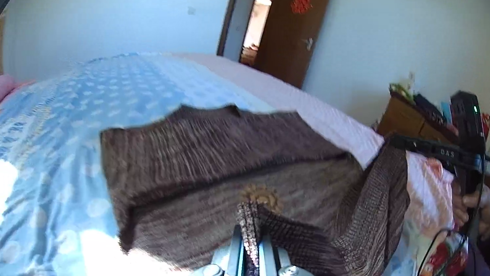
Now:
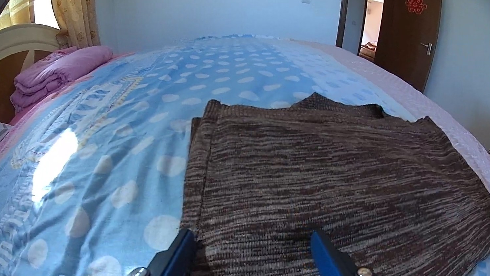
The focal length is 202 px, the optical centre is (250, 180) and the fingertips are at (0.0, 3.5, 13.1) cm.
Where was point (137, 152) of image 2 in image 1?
[65, 166]
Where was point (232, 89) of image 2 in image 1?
[122, 111]
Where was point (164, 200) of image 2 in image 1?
[93, 190]
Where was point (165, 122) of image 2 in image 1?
[79, 143]
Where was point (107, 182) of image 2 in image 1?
[51, 189]
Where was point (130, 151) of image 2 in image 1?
[60, 167]
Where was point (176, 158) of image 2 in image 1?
[93, 165]
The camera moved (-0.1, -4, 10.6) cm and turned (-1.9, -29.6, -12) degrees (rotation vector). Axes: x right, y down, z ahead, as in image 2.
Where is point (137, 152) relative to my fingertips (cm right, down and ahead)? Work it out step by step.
In image 1: (65, 166)
Lens distortion: too large to triangulate
Depth by eye ≈ 19.3 cm
Right of the camera ≈ -12.4 cm
Down from the camera ≈ -3.1 cm
From the fingertips = (right, down, depth) − fingertips = (-12.4, -3.1, 19.3) − (0.0, 3.5, 13.1) = (-12.4, -6.6, 6.2) cm
Between the fingers? no
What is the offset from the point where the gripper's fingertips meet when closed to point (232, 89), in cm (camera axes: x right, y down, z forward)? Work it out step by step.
In image 1: (122, 111)
Lens distortion: too large to triangulate
Depth by eye ≈ 30.9 cm
Right of the camera ≈ -3.0 cm
Down from the camera ≈ -15.0 cm
From the fingertips = (right, down, depth) − fingertips = (-3.0, -15.0, 30.9) − (0.0, 3.5, 13.1) = (-3.0, -18.5, 17.8) cm
Between the fingers? no
